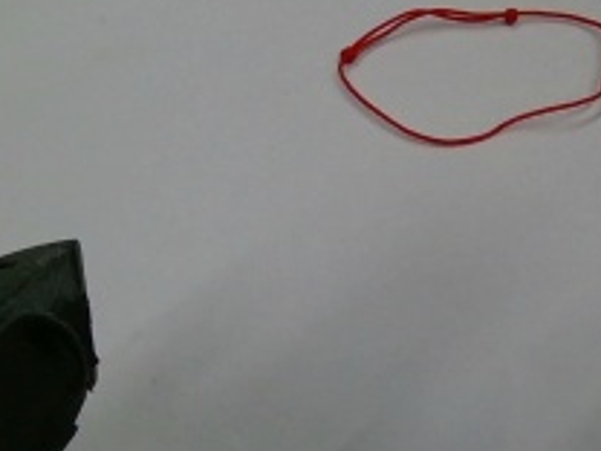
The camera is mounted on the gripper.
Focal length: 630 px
<question>What distance separates the point at (414, 163) from the camera (centimeters)?</question>
<answer>Close to 18cm.</answer>
<question>Q: distance between the point at (180, 270) and the point at (414, 163) (centimeters)?</question>
<answer>Estimated: 7cm.</answer>
<question>Hey, which is nearer the camera, the point at (495, 296) or the point at (400, 99)?</question>
<answer>The point at (495, 296) is nearer the lens.</answer>
<question>i need the depth for the point at (180, 270)
(Unit: centimeters)</question>
<answer>About 16cm from the camera.</answer>
<question>Which is further off, the point at (287, 252) or the point at (391, 429)?</question>
<answer>Looks like the point at (287, 252).</answer>
<question>Distance of the point at (287, 252) relative to the point at (374, 200) (centimeters)?</question>
<answer>They're about 3cm apart.</answer>
<question>Report the depth value at the point at (374, 200). (Unit: centimeters)</question>
<answer>About 17cm from the camera.</answer>
